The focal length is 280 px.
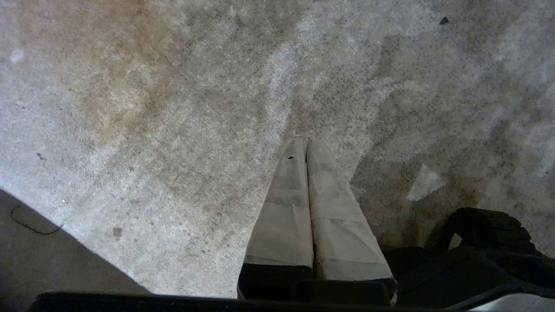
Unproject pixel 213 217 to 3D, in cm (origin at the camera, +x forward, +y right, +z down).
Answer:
(51.0, -11.7, 10.4)

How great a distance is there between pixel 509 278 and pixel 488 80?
12.39 inches

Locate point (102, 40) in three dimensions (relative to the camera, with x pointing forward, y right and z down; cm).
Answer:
(43.9, -27.5, -18.9)

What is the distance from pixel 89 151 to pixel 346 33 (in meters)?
0.47

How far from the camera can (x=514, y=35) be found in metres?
0.42

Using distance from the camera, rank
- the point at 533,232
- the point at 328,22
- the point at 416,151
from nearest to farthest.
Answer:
1. the point at 328,22
2. the point at 416,151
3. the point at 533,232

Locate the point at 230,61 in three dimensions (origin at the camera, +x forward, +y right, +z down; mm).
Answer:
(441, -74, -157)

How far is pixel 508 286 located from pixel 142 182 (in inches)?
20.47

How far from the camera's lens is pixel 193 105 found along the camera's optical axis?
0.46m

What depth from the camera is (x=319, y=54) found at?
0.44 m

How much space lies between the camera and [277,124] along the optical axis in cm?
46.5

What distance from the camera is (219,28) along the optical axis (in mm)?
429

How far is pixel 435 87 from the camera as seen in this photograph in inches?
17.44

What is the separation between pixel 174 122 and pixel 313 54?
0.828 feet

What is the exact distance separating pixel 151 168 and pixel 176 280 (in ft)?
0.75

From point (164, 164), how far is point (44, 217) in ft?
0.88

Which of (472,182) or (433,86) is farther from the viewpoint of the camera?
(472,182)

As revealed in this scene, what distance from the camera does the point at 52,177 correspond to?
1.654 ft

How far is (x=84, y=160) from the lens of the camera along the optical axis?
492 mm

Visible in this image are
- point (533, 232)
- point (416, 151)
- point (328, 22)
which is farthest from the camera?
point (533, 232)

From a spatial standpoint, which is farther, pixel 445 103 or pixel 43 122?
pixel 43 122

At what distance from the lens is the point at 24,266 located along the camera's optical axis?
21.66 inches

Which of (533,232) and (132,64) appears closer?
(132,64)
